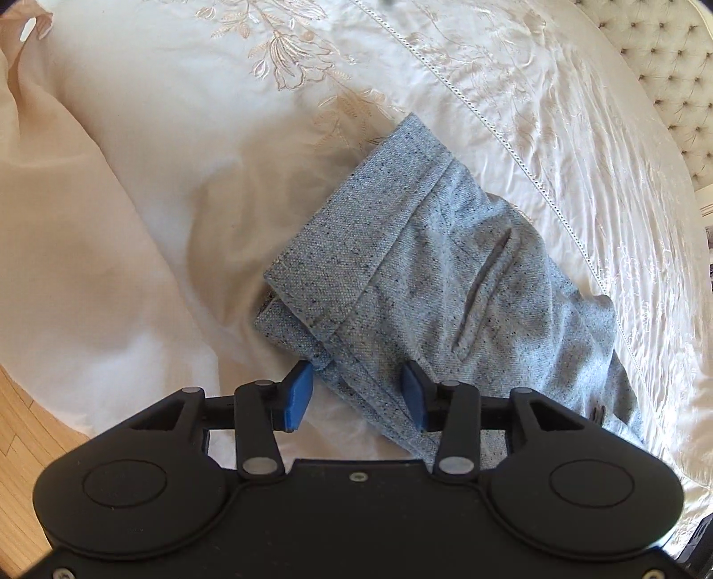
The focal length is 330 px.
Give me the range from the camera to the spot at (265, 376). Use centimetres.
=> 15.7cm.
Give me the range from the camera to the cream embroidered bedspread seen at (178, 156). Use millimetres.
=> 146mm.
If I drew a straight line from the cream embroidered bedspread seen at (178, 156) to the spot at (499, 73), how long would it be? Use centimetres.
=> 37.5cm.
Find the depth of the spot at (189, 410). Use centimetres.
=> 7.8cm.
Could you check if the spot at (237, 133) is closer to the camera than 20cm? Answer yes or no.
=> Yes.
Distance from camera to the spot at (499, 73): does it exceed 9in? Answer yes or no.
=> Yes.
